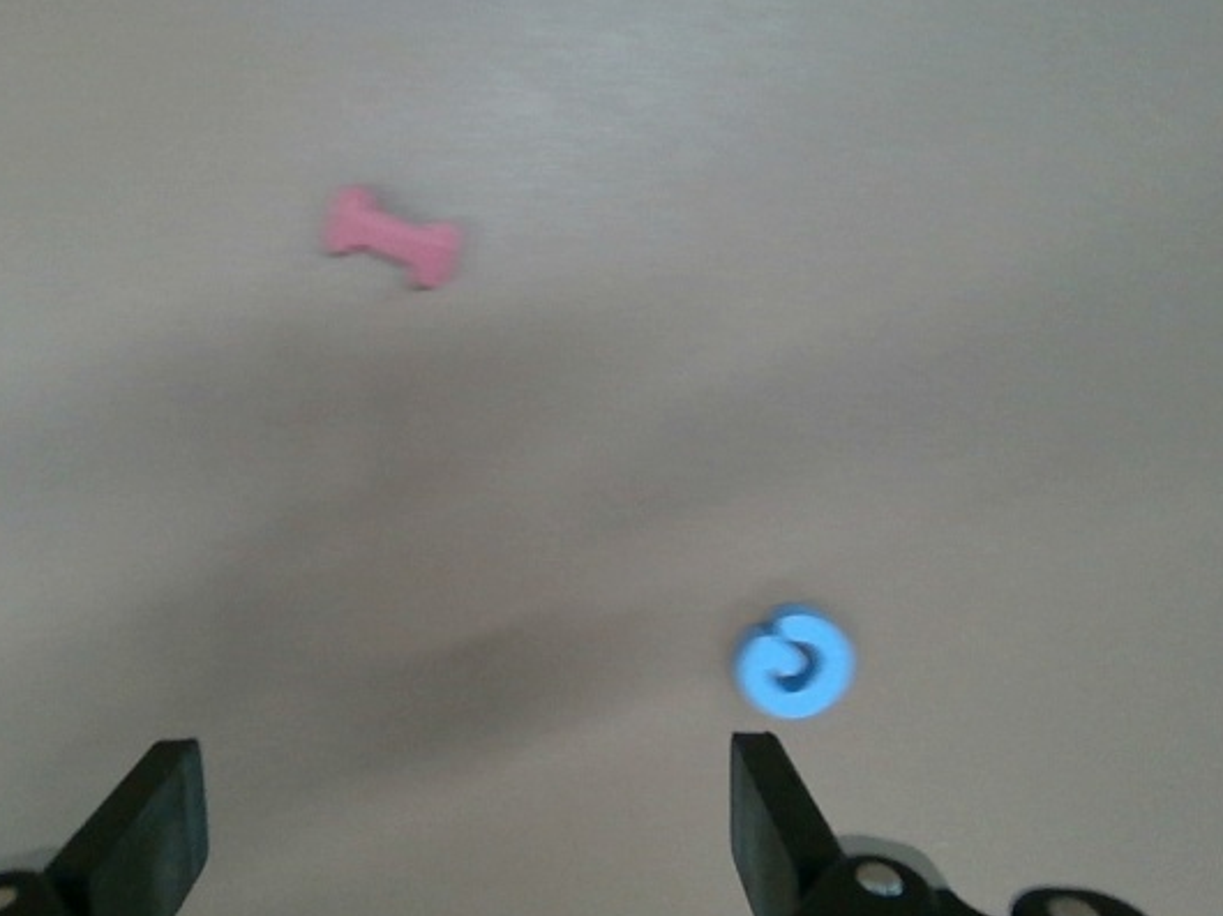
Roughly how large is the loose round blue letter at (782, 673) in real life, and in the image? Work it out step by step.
True size ≈ 3.4 cm
Edge pixels: (751, 705), (833, 623)
Size in pixels = sqrt((833 - 751)^2 + (705 - 623)^2) = 116 px
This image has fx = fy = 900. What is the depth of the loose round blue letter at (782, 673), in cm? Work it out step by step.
Depth = focal length * true size / size in pixels = 900 * 3.4 / 116 = 26.4 cm
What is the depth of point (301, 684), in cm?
25.9
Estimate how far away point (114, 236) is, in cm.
23.2
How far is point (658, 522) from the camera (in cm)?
25.5
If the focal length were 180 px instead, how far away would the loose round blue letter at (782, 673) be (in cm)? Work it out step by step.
Depth = focal length * true size / size in pixels = 180 * 3.4 / 116 = 5.3 cm
